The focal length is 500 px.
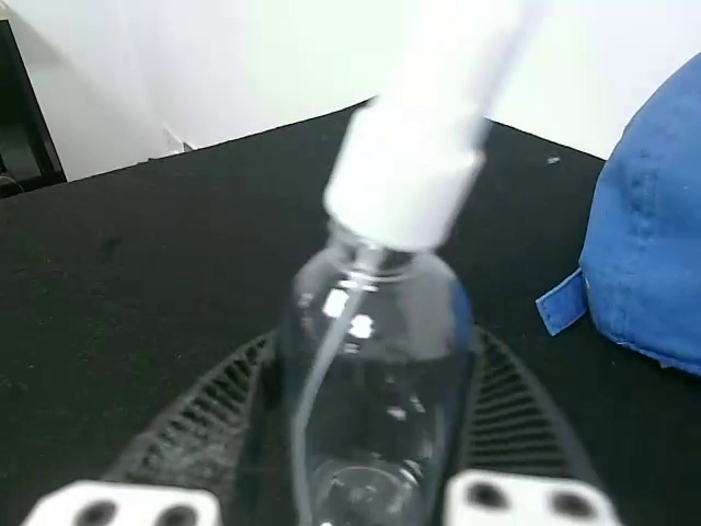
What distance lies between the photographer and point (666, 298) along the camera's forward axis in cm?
18.0

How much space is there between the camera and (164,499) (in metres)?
0.074

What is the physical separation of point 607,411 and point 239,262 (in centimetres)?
17.9

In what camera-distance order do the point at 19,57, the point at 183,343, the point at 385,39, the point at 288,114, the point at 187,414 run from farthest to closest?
the point at 19,57 → the point at 288,114 → the point at 385,39 → the point at 183,343 → the point at 187,414

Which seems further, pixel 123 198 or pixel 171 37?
pixel 171 37

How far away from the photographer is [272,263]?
0.856 feet

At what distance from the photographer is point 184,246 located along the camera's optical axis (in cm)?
27.7

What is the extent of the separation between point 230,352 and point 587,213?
8.60 inches

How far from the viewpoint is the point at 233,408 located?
9.8cm

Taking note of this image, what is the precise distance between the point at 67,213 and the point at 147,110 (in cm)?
125.1

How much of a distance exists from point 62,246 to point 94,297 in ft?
0.194

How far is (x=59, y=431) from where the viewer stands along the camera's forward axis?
0.600 feet

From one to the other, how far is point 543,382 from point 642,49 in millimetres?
260

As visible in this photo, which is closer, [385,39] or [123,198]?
[123,198]

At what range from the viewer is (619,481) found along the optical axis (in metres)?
0.161

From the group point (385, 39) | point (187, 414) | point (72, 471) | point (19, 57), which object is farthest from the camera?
point (19, 57)

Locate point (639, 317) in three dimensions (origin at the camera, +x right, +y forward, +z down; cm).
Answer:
(11.1, 18.8, 2.2)

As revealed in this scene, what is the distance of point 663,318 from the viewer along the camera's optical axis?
180mm

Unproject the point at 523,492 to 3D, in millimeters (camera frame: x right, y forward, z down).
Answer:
(27, 76, 36)

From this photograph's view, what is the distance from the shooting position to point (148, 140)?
1.498m

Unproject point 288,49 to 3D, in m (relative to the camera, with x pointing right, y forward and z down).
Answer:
(-0.077, 0.688, -0.287)

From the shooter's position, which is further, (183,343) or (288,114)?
(288,114)

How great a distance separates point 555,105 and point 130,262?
332 millimetres
